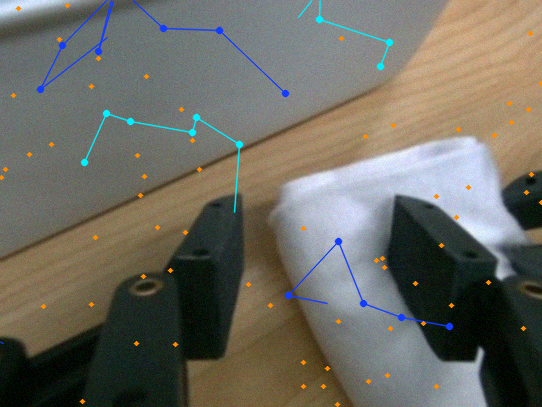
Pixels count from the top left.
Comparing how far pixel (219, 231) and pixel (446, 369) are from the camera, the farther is pixel (446, 369).
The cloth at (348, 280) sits 14 centimeters from the camera.
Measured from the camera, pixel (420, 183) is 16 centimeters away.
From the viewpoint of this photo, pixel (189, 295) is 8 centimeters away.
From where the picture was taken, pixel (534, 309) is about 7 centimeters away.
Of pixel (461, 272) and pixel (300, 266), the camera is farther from pixel (300, 266).
